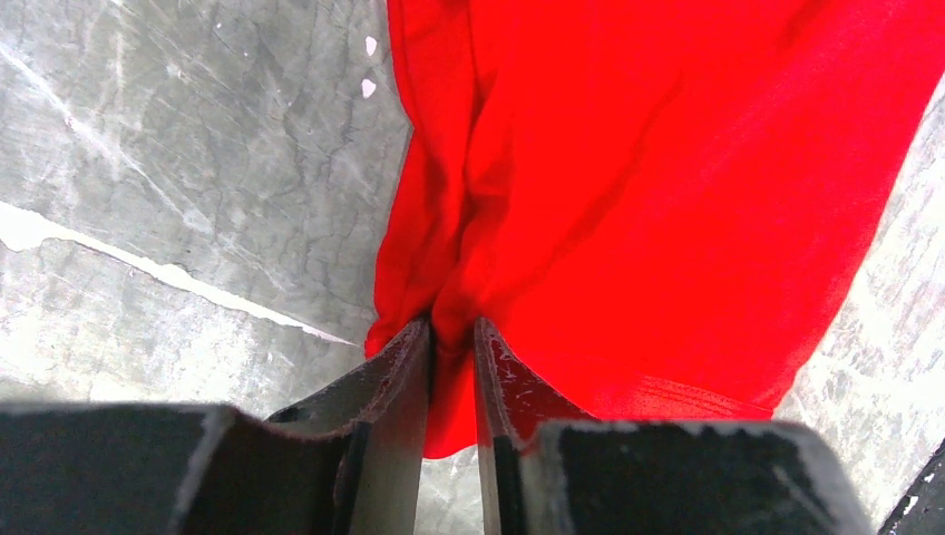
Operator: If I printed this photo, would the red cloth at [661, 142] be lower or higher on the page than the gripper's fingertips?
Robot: higher
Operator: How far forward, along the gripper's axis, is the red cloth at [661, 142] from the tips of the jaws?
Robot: about 4.7 centimetres
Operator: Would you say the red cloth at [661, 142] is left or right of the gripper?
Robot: right
